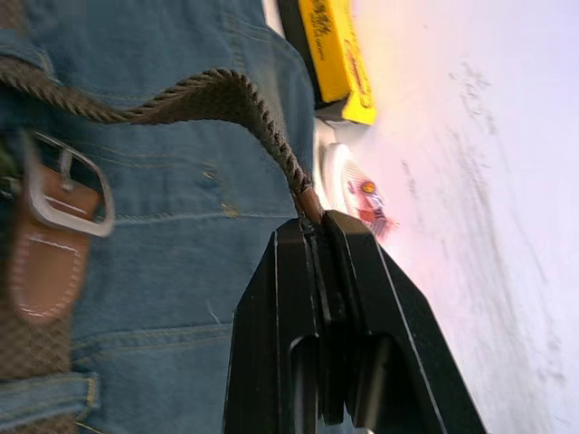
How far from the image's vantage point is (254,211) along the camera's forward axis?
0.31 metres

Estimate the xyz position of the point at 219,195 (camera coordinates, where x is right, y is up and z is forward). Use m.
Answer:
(-0.053, 0.013, 0.273)

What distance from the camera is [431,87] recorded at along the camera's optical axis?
563 mm

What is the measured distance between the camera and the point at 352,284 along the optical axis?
66 mm

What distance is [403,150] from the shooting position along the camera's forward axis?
0.58 metres

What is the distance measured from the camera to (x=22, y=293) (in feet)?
0.41

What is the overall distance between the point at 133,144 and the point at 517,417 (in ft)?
2.10

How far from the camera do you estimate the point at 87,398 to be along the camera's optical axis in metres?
0.15

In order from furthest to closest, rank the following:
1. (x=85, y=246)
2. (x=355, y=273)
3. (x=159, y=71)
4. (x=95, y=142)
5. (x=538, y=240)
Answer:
1. (x=538, y=240)
2. (x=159, y=71)
3. (x=95, y=142)
4. (x=85, y=246)
5. (x=355, y=273)

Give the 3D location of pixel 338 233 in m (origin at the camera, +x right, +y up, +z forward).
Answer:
(0.011, -0.004, 0.077)

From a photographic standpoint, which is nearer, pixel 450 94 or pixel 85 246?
pixel 85 246

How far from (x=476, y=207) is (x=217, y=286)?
0.45 metres

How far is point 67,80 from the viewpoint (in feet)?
0.60

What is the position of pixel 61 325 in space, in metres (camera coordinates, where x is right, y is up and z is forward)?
(-0.092, -0.046, 0.143)

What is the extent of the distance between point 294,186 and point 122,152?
0.475 ft

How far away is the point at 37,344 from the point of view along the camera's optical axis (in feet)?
0.43

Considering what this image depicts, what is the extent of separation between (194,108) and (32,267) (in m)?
0.09

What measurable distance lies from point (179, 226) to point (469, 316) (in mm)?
500

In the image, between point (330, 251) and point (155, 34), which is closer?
point (330, 251)

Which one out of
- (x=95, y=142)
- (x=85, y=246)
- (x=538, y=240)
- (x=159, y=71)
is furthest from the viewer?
(x=538, y=240)

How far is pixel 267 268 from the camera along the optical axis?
0.229 feet

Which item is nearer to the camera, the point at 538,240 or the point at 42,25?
the point at 42,25

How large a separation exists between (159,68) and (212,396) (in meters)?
0.23
